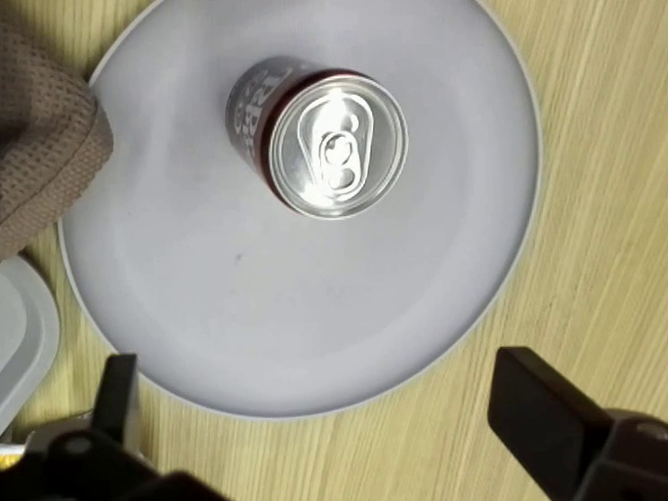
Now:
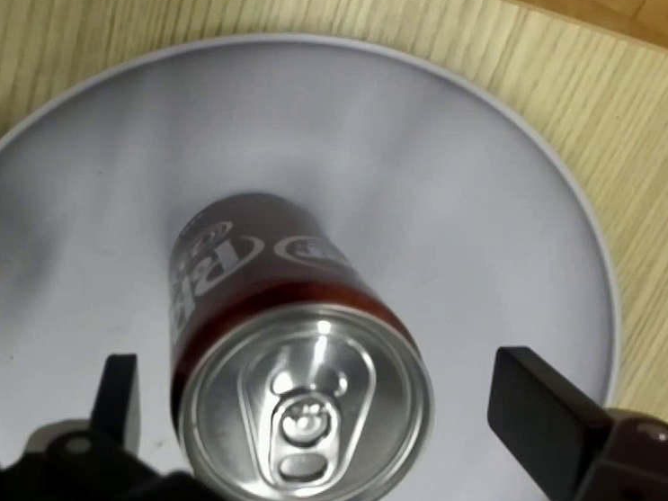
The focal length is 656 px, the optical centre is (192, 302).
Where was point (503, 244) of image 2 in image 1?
[447, 58]
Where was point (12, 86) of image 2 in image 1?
[102, 20]
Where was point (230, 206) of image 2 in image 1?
[258, 67]
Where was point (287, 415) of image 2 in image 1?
[327, 147]
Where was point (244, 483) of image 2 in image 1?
[309, 198]
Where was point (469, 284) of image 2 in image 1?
[431, 93]
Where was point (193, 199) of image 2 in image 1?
[233, 72]
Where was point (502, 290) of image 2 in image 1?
[454, 92]
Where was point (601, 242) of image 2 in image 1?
[512, 40]
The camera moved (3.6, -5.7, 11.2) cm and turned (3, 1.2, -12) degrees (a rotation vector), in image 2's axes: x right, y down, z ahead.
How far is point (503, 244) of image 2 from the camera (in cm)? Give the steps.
Match in image 1: (447, 58)
Lens distortion: small
Corrected for the turn = (447, 58) rotated by (-3, -1.2, 12) degrees = (468, 153)
Shift in y = 153 − 244 = -91 px
Pixels from centre = 153 − 302 = -149 px
Depth = (focal length × move down − pixels from centre × move ahead) ÷ shift = (656 × (-5.7) − (-149) × 11.2) ÷ (-91) = (-3739.2 − (-1668.8)) ÷ (-91) = -2070.4 ÷ (-91) = 22.8 cm
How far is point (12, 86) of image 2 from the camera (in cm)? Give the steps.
Match in image 1: (102, 20)
Lens distortion: small
Corrected for the turn = (102, 20) rotated by (-3, -1.2, 12) degrees = (146, 45)
Shift in x = 146 − 12 = 134 px
Pixels from centre = 146 − 192 = -46 px
Depth = (focal length × move right − pixels from centre × move ahead) ÷ shift = (656 × 3.6 − (-46) × 11.2) ÷ 134 = (2361.6 − (-515.2)) ÷ 134 = 2876.8 ÷ 134 = 21.5 cm
